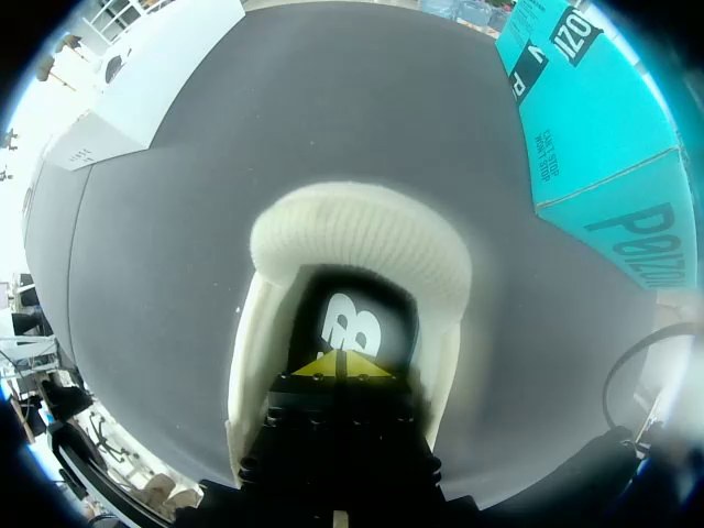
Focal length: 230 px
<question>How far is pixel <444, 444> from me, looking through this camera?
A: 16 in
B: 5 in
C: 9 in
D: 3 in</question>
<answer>B</answer>
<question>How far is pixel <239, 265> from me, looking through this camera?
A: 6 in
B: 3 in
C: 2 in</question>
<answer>A</answer>
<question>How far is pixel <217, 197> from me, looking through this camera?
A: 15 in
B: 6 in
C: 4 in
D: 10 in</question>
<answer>B</answer>
